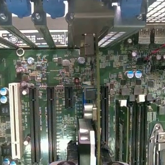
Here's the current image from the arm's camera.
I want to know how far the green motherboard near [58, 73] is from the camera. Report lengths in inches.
about 8.9 inches
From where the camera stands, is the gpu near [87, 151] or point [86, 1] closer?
point [86, 1]
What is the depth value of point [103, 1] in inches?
about 4.6 inches
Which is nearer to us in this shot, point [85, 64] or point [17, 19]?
point [17, 19]
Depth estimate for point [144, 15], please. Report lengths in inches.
about 4.7 inches
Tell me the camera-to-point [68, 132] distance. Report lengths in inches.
about 9.0 inches
